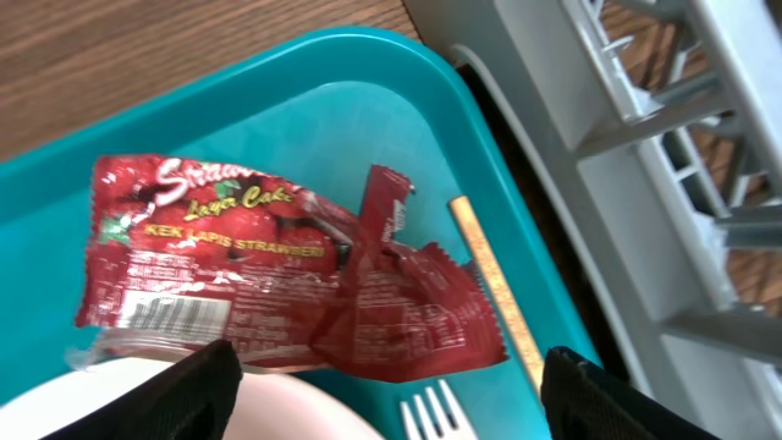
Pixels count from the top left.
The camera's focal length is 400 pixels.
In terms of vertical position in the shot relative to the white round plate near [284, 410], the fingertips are further up.
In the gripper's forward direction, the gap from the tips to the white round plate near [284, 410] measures 0.6 inches.
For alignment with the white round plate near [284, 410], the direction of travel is left.
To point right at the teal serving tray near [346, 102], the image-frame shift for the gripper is up.
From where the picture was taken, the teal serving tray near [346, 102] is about 6.1 inches away.
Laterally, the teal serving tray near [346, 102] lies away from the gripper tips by 0.7 inches to the left.
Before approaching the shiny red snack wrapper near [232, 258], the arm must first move 2.1 inches to the left and 0.0 inches up.
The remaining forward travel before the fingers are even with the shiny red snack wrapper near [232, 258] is 1.8 inches.
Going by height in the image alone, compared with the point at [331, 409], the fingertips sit higher.
